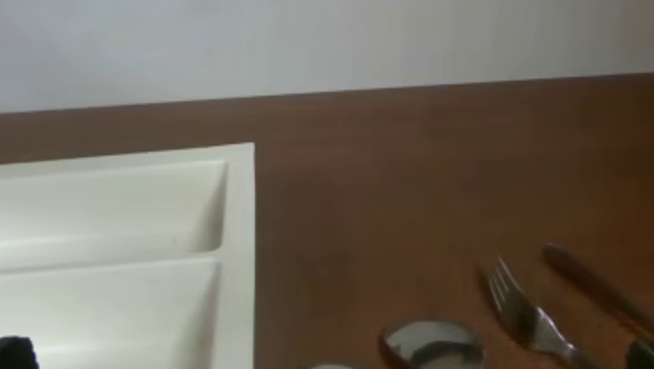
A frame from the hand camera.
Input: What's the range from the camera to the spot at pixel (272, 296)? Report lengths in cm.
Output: 36.8 cm
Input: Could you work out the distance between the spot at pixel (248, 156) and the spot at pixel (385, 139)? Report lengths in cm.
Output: 15.8 cm
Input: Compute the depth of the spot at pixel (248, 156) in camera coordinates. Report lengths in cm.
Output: 41.2 cm
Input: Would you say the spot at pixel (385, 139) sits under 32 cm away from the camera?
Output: No
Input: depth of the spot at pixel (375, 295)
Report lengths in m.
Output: 0.366 m
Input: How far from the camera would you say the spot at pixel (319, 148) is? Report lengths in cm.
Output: 52.1 cm
